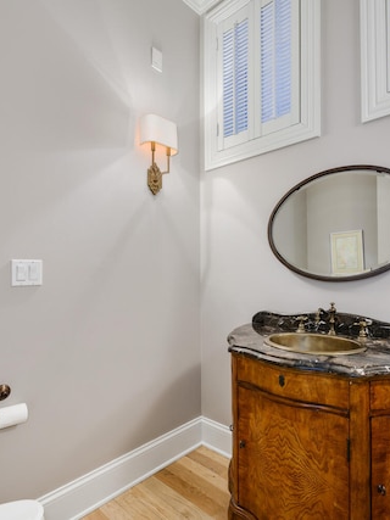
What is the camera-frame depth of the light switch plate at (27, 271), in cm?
149.7
